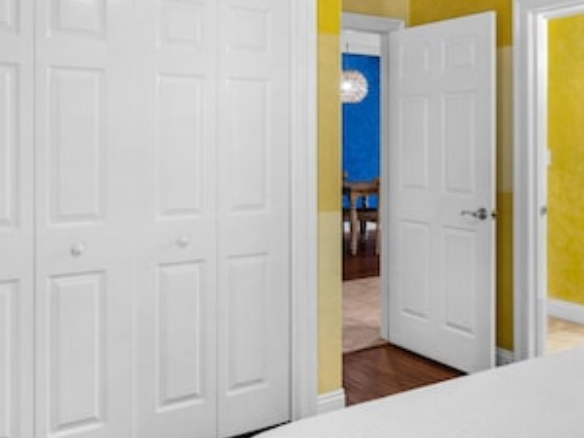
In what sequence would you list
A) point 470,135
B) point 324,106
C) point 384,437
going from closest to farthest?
point 384,437
point 324,106
point 470,135

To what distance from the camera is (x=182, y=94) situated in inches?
107

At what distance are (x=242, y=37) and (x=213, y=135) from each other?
446mm

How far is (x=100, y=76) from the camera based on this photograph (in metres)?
2.54

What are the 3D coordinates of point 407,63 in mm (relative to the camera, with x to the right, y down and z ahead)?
(708, -954, 4005)

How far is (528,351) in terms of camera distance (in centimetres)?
365

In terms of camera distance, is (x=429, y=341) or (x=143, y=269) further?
(x=429, y=341)

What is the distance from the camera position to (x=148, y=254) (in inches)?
108

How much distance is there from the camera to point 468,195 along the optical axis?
3711mm

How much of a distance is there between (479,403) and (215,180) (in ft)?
5.08

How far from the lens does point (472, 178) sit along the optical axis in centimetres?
367

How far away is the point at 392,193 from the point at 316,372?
56.6 inches

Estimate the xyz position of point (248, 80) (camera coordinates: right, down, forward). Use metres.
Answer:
(-0.19, -0.61, 2.89)

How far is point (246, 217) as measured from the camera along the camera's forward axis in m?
2.97

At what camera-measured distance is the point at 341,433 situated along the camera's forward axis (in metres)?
1.53

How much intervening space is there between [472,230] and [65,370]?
2198mm

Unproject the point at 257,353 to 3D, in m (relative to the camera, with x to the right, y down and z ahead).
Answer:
(-0.15, 0.59, 3.07)

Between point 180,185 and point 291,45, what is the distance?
0.81 meters

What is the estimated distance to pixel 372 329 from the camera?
15.6 ft

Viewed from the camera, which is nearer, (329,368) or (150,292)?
(150,292)

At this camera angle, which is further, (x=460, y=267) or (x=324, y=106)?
(x=460, y=267)

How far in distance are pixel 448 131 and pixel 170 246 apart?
1.82m

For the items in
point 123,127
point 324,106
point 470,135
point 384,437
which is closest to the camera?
point 384,437
